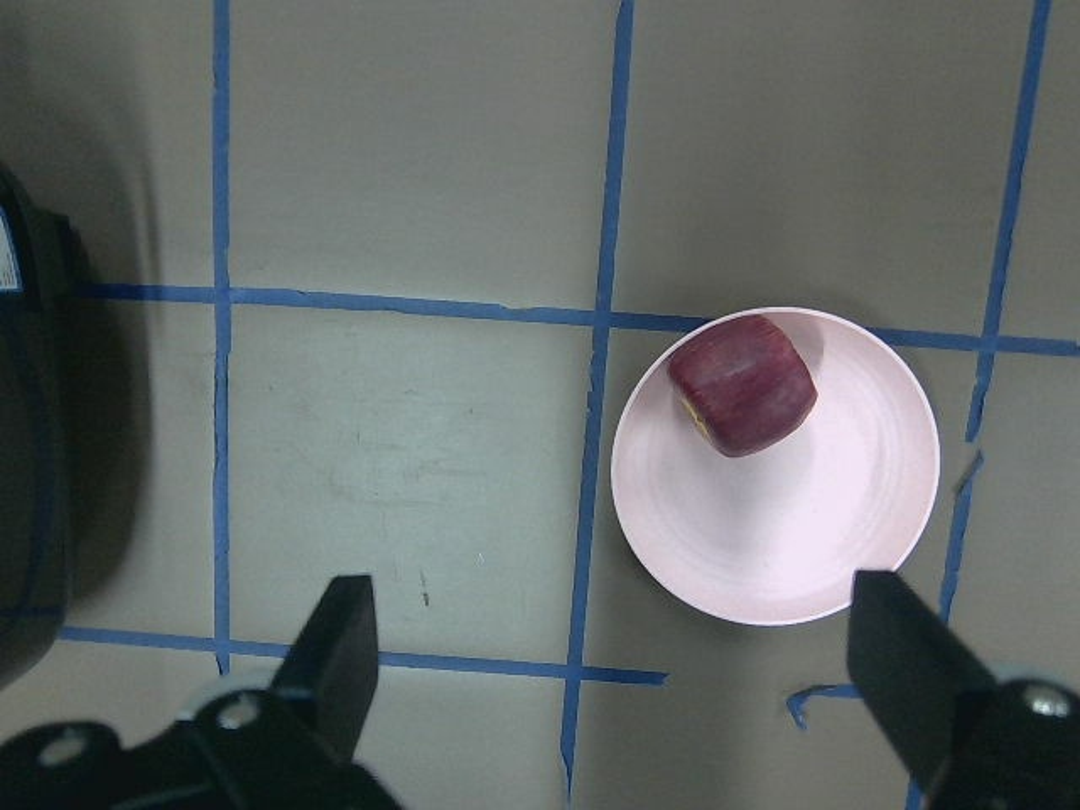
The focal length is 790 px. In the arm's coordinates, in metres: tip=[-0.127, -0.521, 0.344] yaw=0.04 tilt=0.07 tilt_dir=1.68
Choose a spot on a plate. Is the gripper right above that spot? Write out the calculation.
Plate: pixel (760, 539)
Where the gripper would land: (587, 390)
Error right in the picture: about 0.110 m
Error up in the picture: about -0.096 m
Picture right, in the arm's axes = (cos(yaw), sin(yaw)) = (cos(0.04), sin(0.04)) = (0.999, 0.040)
Picture up, in the arm's axes = (-sin(yaw), cos(yaw)) = (-0.040, 0.999)
Move = error right * picture right + error up * picture up = 0.110 * (0.999, 0.040) + (-0.096) * (-0.040, 0.999) = (0.114, -0.092) m
Goal = tip + move = (-0.127, -0.521) + (0.114, -0.092) = (-0.013, -0.613) m
Length of the move = sqrt(0.114^2 + (-0.092)^2) = 0.146 m
Lined up (within 0.02 m)? 0.146 >= 0.02, so no
